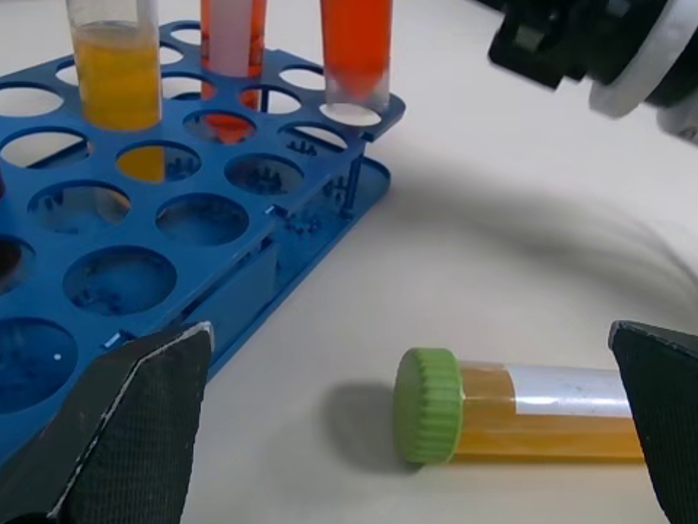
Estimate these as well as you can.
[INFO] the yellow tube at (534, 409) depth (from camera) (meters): 0.173
